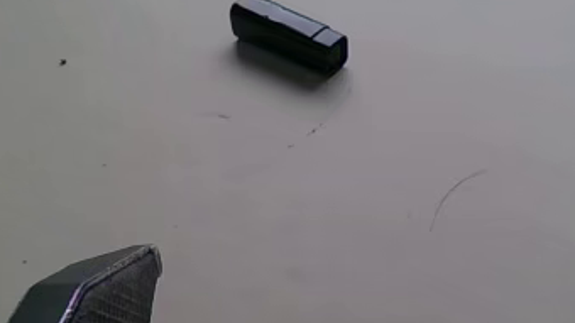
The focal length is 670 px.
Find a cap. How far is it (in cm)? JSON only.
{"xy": [288, 36], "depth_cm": 16.9}
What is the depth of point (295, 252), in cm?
13.5
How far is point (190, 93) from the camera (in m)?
0.172
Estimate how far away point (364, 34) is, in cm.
18.2
